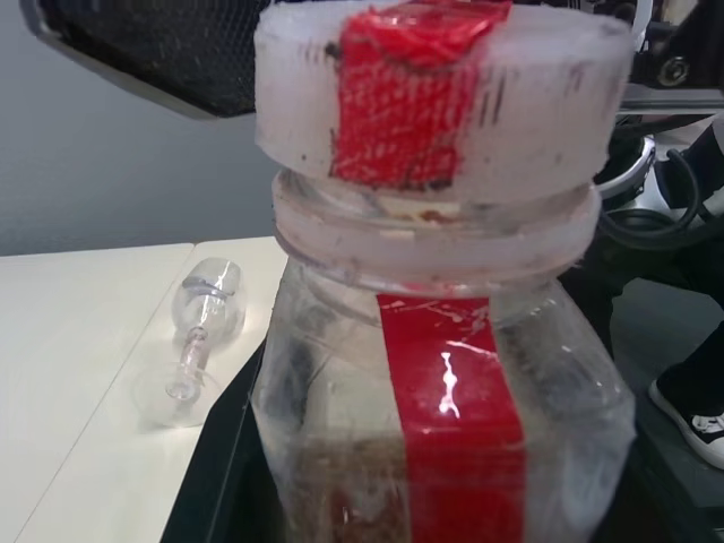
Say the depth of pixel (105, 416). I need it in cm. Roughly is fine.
~37 centimeters.

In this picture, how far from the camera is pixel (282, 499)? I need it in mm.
~60 millimeters.

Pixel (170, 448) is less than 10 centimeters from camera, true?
No.

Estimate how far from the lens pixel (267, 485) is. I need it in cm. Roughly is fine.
~6 centimeters.

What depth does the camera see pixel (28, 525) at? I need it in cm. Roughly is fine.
~29 centimeters.

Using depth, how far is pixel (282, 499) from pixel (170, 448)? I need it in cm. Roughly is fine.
~33 centimeters.

